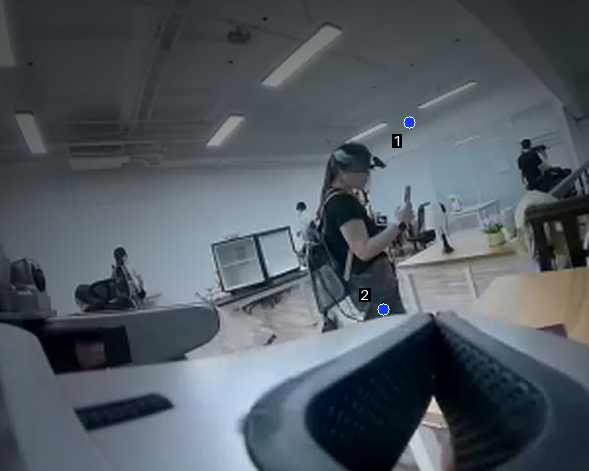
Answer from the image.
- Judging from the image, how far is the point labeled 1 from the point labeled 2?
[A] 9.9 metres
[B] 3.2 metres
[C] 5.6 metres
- C
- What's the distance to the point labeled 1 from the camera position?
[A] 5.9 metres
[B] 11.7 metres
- A
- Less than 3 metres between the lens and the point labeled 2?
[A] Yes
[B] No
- A
